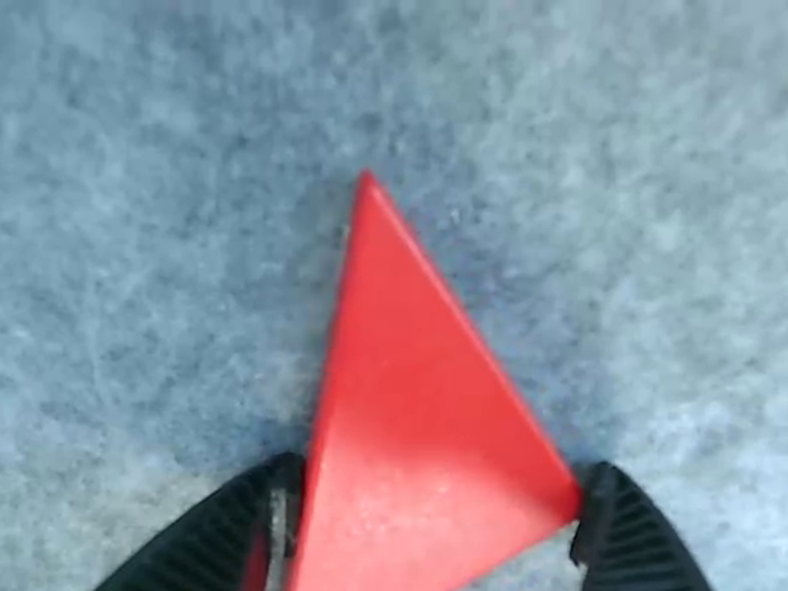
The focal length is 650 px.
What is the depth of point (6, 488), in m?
0.119
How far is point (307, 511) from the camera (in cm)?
10.8
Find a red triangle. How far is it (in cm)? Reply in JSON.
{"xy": [435, 482], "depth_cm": 10.7}
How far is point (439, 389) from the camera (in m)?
0.101
